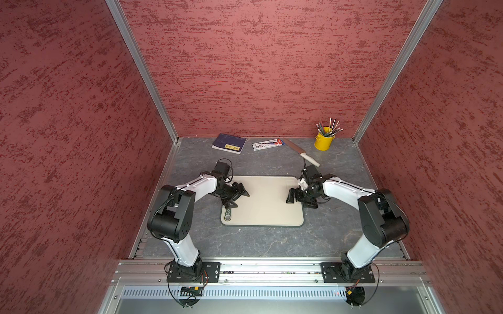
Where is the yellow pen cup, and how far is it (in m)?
(322, 142), 1.133 m
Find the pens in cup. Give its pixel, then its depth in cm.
(332, 130), 111.2 cm
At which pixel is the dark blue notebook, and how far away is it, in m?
(234, 144), 1.182 m
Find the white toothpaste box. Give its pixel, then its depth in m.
(258, 146), 1.173 m
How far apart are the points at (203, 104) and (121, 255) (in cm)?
80.3
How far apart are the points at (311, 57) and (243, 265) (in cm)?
95.9
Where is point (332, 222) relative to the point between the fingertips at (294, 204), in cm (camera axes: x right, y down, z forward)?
17.2, 7.6, -3.2
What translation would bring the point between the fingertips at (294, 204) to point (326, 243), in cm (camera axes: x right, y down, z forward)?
11.9, 14.5, -9.2
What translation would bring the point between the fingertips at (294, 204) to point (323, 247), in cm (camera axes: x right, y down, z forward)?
10.5, 15.8, -10.2
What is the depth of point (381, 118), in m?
1.033
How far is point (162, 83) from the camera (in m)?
0.981
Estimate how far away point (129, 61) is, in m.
0.830
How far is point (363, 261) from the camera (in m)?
0.601
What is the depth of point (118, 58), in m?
0.759
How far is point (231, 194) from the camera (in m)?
0.830
